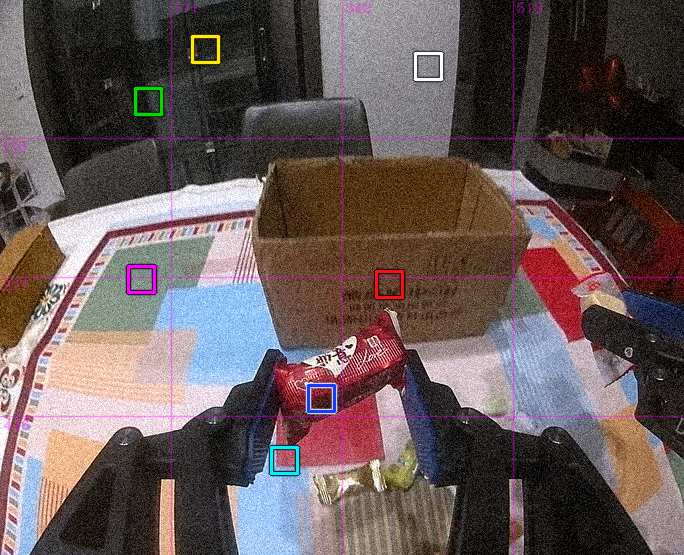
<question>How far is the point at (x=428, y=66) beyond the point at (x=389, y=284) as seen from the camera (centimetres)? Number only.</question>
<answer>81.4</answer>
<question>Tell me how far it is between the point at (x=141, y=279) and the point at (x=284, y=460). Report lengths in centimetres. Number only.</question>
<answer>35.5</answer>
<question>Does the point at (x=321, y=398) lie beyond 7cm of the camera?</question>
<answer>yep</answer>
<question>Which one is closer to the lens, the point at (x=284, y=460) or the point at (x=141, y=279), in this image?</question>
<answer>point at (x=284, y=460)</answer>
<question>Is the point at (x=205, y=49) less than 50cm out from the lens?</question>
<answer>nope</answer>
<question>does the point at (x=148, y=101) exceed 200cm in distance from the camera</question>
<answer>nope</answer>
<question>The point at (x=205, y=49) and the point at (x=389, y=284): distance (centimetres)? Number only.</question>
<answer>143.0</answer>
